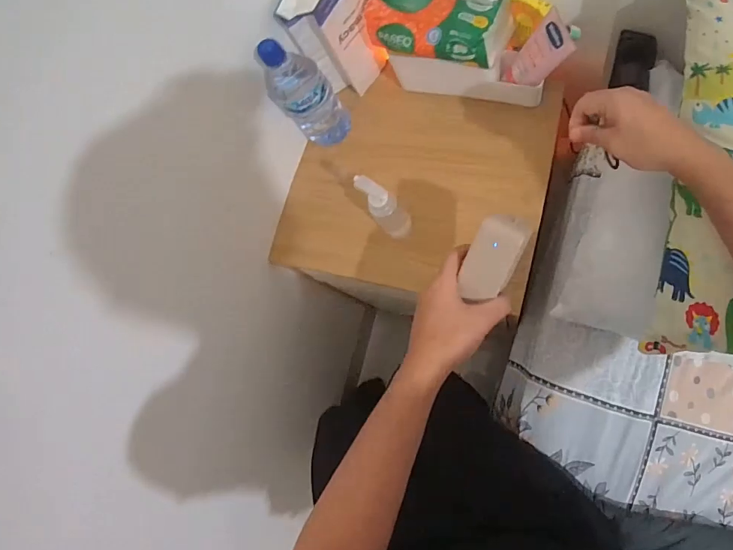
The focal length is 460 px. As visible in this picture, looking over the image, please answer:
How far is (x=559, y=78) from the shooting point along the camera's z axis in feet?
2.148

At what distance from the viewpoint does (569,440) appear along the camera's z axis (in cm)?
56.9

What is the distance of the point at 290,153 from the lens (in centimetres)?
72.6

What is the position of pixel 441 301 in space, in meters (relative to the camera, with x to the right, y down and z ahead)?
(0.076, 0.026, 0.462)

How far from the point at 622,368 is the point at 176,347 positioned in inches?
23.28

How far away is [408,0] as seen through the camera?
0.549 m

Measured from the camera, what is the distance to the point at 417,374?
426mm

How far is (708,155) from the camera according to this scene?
30.8cm

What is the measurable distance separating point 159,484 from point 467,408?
463 millimetres

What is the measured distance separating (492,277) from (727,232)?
0.778ft

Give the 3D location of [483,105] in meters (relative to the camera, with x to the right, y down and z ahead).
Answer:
(0.177, -0.275, 0.683)

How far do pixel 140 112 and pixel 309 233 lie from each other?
0.320 metres

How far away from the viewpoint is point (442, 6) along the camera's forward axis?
0.543 metres

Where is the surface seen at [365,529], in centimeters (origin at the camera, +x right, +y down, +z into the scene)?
(-0.5, 22.2, 36.2)

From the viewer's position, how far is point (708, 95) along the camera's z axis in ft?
1.114

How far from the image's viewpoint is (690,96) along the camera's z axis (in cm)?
36.5

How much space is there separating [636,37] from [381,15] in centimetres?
34.8

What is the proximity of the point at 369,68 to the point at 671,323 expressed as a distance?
58.8cm
